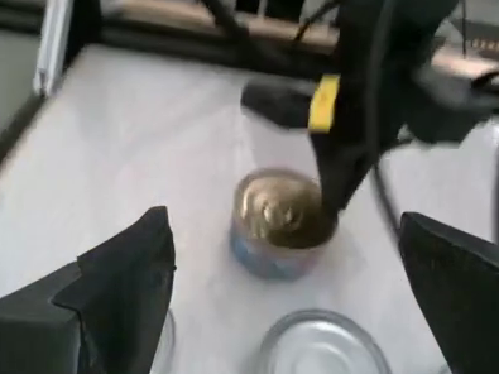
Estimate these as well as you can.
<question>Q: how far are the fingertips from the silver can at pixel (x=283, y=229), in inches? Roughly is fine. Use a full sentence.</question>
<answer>The straight-line distance between the gripper tips and the silver can at pixel (x=283, y=229) is 9 inches.</answer>
